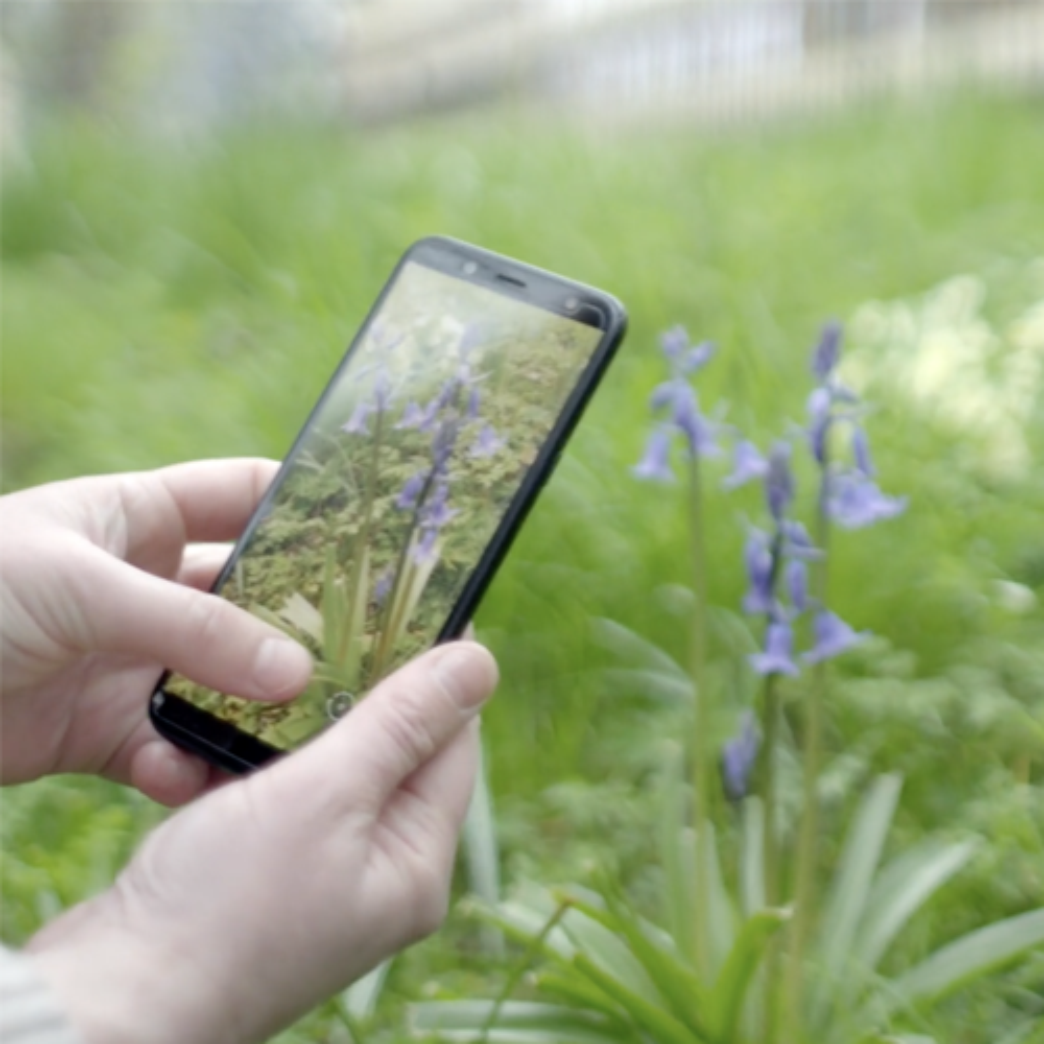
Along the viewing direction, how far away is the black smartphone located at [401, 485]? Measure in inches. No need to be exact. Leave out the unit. 20
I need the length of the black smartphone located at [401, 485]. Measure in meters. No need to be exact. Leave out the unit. 0.14
